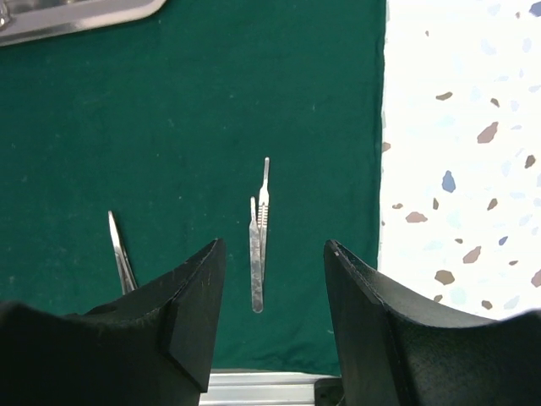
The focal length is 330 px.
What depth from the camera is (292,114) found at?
0.293 meters

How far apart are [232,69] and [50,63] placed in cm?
15.9

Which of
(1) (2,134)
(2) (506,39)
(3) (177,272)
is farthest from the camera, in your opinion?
(1) (2,134)

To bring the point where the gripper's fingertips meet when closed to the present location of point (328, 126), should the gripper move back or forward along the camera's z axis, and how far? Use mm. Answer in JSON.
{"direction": "forward", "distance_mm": 146}

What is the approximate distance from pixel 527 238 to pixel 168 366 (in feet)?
1.206

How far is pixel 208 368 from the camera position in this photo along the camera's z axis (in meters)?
0.114

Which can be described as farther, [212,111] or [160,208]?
[160,208]

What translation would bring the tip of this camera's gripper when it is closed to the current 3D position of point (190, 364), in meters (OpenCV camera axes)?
(-0.022, 0.025, -0.058)

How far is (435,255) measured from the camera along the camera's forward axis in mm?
331

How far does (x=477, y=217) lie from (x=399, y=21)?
0.634 ft

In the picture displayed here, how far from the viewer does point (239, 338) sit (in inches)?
14.20

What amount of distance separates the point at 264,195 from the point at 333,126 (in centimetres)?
8.9

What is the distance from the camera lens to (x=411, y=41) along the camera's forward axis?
0.275 meters

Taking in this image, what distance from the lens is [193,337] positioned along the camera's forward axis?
95mm

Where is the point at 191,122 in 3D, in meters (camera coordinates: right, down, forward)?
(-0.077, -0.077, 0.297)

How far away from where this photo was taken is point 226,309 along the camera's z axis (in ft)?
1.152

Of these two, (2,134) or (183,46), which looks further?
(2,134)

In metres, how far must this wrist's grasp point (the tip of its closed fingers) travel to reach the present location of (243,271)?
0.197

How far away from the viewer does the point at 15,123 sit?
0.987ft

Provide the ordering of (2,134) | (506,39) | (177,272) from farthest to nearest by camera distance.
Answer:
(2,134), (506,39), (177,272)

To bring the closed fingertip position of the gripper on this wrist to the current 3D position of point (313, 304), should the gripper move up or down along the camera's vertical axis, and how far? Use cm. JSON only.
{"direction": "down", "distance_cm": 8.2}

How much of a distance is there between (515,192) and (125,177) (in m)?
0.368

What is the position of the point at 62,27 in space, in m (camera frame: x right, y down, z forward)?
(-0.181, -0.152, 0.276)

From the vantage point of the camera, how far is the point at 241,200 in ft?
1.040

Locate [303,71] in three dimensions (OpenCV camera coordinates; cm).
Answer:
(2.3, -11.7, 28.3)
